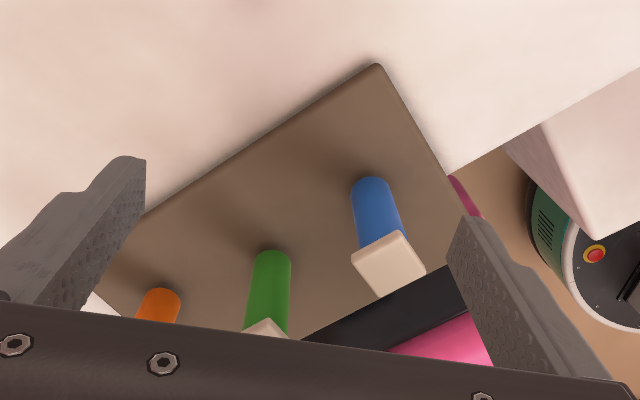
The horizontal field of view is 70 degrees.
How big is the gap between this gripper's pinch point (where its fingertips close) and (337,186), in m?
0.16

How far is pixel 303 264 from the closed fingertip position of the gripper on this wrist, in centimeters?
19.6

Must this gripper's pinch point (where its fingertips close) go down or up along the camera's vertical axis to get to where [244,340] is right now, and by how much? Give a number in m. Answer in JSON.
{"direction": "down", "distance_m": 0.019}

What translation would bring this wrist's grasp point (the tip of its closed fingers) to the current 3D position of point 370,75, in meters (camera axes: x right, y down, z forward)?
(0.037, -0.082, 0.124)

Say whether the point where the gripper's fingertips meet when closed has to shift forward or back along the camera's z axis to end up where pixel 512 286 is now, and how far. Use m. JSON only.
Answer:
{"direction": "back", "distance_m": 0.034}

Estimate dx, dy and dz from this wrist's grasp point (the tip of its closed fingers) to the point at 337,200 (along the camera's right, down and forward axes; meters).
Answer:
(0.018, -0.004, 0.165)

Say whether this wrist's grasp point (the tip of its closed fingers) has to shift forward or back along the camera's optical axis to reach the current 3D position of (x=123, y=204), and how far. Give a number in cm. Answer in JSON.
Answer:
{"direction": "back", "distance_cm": 2.8}

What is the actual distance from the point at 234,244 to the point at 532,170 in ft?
1.99

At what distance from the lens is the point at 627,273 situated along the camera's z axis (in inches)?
40.45

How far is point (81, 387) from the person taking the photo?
2.43 inches

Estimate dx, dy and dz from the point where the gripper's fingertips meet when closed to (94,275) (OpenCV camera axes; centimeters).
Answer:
(-5.5, 1.6, -4.2)

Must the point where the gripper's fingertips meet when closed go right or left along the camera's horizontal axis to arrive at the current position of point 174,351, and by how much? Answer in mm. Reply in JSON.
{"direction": "left", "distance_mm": 17}

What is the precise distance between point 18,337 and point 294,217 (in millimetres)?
270

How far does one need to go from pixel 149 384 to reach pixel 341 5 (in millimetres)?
263

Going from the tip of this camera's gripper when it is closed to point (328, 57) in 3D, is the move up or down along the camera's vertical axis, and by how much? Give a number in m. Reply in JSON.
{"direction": "up", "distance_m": 0.095}

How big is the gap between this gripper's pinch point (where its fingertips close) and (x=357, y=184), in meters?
0.14

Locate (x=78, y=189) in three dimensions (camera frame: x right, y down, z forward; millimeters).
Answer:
(-176, -8, 335)

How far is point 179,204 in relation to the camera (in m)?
0.33

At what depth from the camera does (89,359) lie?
0.07m

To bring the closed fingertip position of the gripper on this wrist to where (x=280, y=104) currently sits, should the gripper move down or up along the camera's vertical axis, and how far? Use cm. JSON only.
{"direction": "up", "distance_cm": 6.8}
